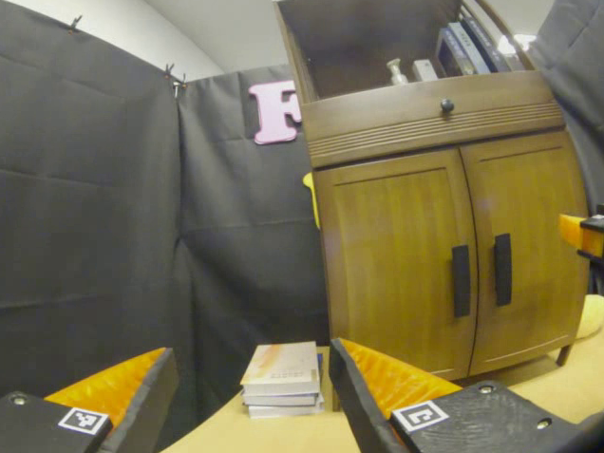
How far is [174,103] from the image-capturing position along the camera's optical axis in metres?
1.33

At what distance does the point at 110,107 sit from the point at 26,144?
0.43 metres

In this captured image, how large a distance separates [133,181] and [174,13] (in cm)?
186.2

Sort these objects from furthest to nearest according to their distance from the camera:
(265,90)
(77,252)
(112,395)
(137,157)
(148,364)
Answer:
(265,90)
(137,157)
(77,252)
(148,364)
(112,395)

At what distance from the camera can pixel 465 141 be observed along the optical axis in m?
0.54

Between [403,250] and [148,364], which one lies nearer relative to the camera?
[148,364]

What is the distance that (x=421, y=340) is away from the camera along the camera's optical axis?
22.76 inches

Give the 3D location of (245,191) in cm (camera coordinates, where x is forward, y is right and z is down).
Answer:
(130.4, -24.6, -17.4)

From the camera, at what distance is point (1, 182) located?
19.50 inches

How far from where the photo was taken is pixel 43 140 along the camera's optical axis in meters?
0.62

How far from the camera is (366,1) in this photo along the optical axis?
682 millimetres

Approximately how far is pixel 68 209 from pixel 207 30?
86.69 inches

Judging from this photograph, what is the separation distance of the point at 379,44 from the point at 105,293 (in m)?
1.37

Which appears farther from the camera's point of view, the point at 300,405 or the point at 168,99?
the point at 168,99

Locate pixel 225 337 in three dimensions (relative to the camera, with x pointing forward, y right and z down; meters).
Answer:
(1.307, -0.335, 0.599)

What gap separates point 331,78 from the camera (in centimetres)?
98.7

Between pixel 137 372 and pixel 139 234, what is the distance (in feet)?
3.41

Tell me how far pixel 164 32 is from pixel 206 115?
1.10 m

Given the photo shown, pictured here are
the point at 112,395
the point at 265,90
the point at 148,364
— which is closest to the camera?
the point at 112,395

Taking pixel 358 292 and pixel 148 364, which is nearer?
pixel 148 364

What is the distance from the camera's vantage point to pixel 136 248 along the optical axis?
0.99 meters

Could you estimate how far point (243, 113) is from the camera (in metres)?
1.32

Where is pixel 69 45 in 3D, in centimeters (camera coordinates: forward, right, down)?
(66.7, -81.6, -74.9)
